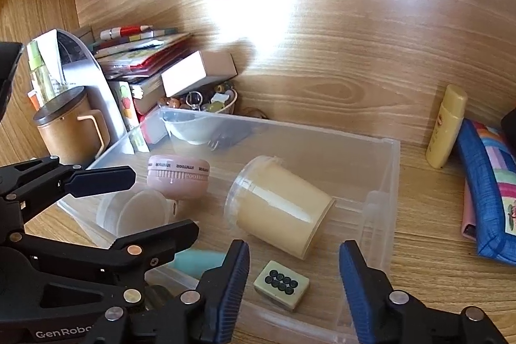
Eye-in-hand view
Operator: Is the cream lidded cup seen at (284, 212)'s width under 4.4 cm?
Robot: No
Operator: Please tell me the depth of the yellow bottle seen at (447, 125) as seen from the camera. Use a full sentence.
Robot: The yellow bottle seen at (447, 125) has a depth from the camera of 25.3 cm.
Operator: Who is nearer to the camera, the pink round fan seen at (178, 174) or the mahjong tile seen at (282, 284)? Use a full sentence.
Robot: Between the mahjong tile seen at (282, 284) and the pink round fan seen at (178, 174), the nearer to the camera turns out to be the mahjong tile.
